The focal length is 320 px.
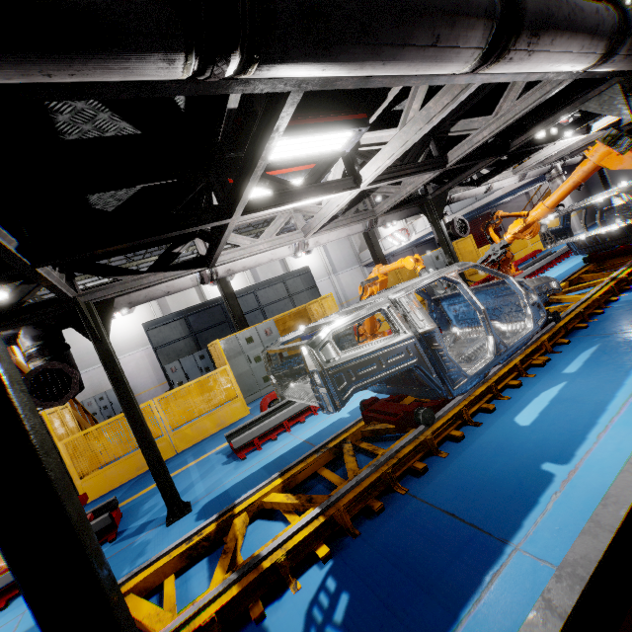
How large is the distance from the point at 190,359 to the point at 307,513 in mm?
14009

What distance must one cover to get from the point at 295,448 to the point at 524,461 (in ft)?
11.1

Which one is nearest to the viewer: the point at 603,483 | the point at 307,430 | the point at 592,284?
the point at 603,483

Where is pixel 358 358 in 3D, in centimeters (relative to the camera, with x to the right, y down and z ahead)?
(42, 42, 312)

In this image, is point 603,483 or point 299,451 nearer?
point 603,483

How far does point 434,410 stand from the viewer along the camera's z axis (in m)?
3.97

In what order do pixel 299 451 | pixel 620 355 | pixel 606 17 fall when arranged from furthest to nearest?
pixel 299 451, pixel 620 355, pixel 606 17

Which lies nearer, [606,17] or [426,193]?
[606,17]

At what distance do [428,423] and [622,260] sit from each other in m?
7.73

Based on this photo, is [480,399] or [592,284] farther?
[592,284]

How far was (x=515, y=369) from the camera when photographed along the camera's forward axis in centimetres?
451

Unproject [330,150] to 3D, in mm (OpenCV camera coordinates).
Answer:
(187, -2157, 4121)

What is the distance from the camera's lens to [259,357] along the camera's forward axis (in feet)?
34.2

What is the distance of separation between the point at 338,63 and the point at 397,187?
5.25m

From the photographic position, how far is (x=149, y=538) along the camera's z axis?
4.39 meters

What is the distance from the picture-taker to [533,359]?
468cm

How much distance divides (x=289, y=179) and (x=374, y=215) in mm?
3387

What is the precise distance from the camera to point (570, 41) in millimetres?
2625

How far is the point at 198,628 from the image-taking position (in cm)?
250

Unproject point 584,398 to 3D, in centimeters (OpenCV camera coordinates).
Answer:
(294, 90, 346)

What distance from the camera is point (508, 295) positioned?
5.03 metres

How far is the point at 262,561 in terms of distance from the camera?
2.73 metres

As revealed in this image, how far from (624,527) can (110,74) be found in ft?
11.1
